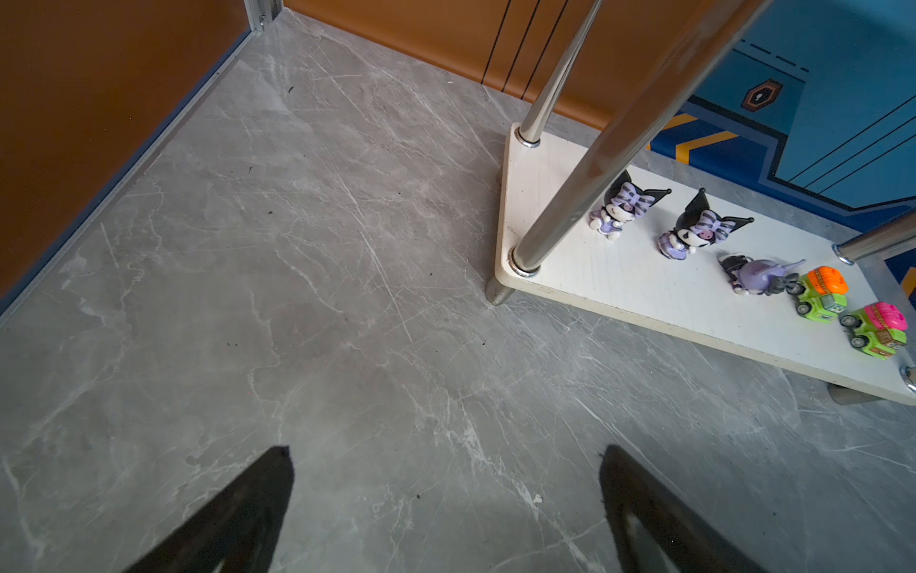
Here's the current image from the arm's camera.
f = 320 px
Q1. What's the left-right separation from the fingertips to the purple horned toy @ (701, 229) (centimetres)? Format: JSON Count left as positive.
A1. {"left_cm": -22.8}

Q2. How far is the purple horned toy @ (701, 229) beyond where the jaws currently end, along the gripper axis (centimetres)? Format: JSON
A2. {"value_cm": 21.4}

